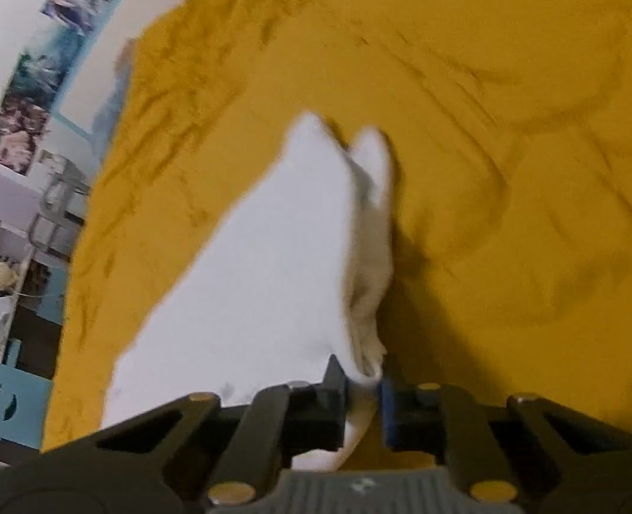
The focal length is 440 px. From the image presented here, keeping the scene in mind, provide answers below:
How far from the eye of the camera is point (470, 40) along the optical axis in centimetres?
27.6

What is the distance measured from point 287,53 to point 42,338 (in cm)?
235.3

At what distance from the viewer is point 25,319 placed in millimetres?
2143

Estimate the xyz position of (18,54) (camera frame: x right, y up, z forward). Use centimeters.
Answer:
(-138.6, 90.7, 155.0)

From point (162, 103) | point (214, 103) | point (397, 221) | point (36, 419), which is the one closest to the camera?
point (397, 221)

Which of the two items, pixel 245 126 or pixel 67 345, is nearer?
pixel 245 126

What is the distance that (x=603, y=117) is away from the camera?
171 millimetres

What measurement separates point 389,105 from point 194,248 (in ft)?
1.067

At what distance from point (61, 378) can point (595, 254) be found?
45.67 inches

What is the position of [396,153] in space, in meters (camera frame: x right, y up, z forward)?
(0.052, 0.068, 0.287)

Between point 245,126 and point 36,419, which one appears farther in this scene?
point 36,419

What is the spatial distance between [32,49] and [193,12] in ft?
3.295

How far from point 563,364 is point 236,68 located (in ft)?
2.710

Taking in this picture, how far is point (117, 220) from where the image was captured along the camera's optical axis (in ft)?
3.699

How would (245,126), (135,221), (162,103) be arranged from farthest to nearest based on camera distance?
(162,103)
(135,221)
(245,126)

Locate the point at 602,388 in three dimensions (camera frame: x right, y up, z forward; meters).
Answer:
(0.095, -0.045, 0.123)

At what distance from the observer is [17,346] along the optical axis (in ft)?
6.733

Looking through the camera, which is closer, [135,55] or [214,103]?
[214,103]

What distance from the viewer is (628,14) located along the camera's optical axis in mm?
173

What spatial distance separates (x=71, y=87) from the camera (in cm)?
169.5

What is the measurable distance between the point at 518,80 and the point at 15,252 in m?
2.564

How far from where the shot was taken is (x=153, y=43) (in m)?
1.283

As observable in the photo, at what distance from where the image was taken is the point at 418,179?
260mm
